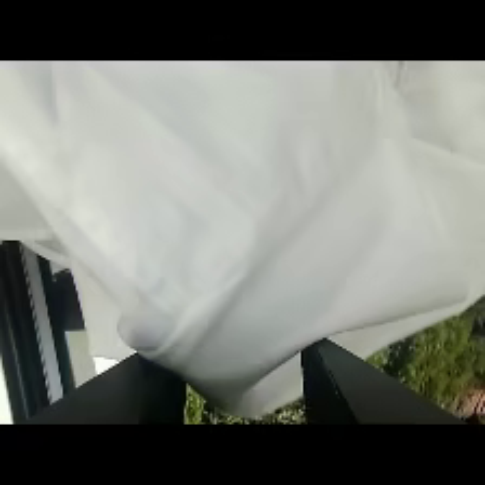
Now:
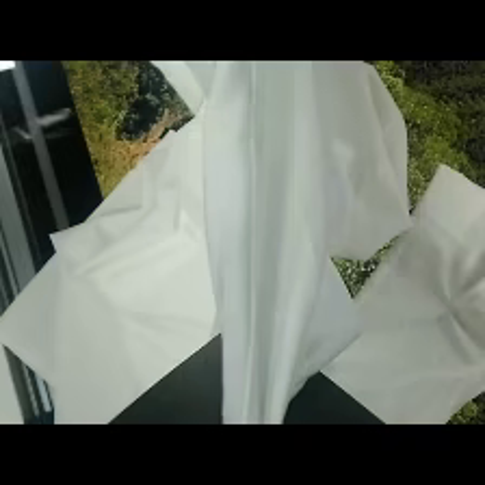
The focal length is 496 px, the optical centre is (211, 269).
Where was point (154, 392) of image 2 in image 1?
on the gripper
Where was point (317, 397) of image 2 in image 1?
on the gripper
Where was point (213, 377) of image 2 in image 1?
on the gripper
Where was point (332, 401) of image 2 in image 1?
on the gripper
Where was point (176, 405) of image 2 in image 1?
on the gripper
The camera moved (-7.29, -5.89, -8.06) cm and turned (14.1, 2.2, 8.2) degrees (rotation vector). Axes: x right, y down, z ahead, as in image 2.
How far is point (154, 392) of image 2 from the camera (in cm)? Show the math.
Same point in image 1: it moves with the camera, so can't triangulate
Estimated depth ~ 11.7 cm
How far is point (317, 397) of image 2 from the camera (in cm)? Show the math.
Same point in image 1: it moves with the camera, so can't triangulate
Estimated depth ~ 11.3 cm
